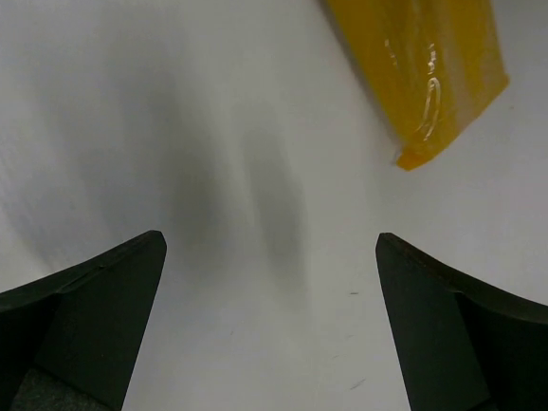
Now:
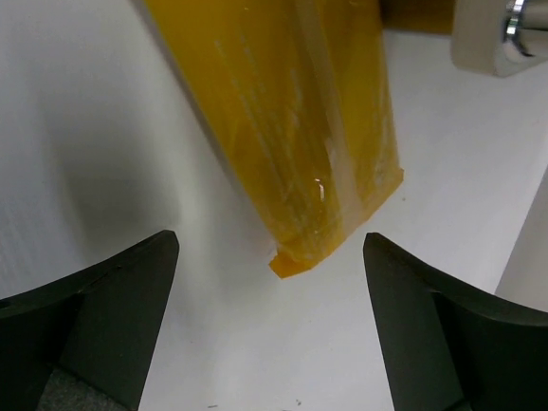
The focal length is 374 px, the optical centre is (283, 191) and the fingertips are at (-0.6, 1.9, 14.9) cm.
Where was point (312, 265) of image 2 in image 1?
[433, 155]
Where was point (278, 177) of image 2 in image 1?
[403, 77]
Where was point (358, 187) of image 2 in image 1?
[468, 84]
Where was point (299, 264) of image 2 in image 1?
[422, 156]
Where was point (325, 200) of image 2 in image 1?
[441, 95]
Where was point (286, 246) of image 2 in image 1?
[411, 140]
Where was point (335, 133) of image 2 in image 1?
[445, 33]
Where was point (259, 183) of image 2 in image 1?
[389, 86]
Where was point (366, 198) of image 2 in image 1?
[476, 96]
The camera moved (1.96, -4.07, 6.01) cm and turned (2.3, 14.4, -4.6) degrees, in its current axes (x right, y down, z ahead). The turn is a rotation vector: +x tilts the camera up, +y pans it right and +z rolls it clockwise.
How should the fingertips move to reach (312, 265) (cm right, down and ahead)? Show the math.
Same point in image 1: (433, 155)
Lens distortion: small
Corrected for the turn = (433, 155) rotated by (-2.3, -14.4, 4.6) degrees = (333, 180)
Parallax in y = 180 - 265 = -85 px
Pixels from centre = 180 - 191 = -11 px
Depth = (focal length * move down - pixels from centre * move ahead) / parallax = (374 * (-4.07) - (-11) * 6.01) / (-85) = (-1522.18 - (-66.11)) / (-85) = -1456.07 / (-85) = 17.1 cm
Right of the camera = (x - centre x) * depth / focal length = (312 - 283) * 17.1 / 374 = 1.3 cm
Down from the camera = (y - centre y) * depth / focal length = (265 - 191) * 17.1 / 374 = 3.4 cm
Offset = (right, down, depth) - fingertips = (1.3, 3.4, 17.1) - (-0.6, 1.9, 14.9) = (1.9, 1.5, 2.2) cm
Is that point where the fingertips would close? no
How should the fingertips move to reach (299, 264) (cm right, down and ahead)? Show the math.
Same point in image 1: (422, 156)
Lens distortion: small
Corrected for the turn = (422, 156) rotated by (-2.3, -14.4, 4.6) degrees = (324, 180)
Parallax in y = 180 - 264 = -84 px
Pixels from centre = 180 - 191 = -11 px
Depth = (focal length * move down - pixels from centre * move ahead) / parallax = (374 * (-4.07) - (-11) * 6.01) / (-84) = (-1522.18 - (-66.11)) / (-84) = -1456.07 / (-84) = 17.3 cm
Right of the camera = (x - centre x) * depth / focal length = (299 - 283) * 17.3 / 374 = 0.7 cm
Down from the camera = (y - centre y) * depth / focal length = (264 - 191) * 17.3 / 374 = 3.4 cm
Offset = (right, down, depth) - fingertips = (0.7, 3.4, 17.3) - (-0.6, 1.9, 14.9) = (1.3, 1.5, 2.4) cm
Is that point where the fingertips would close? no
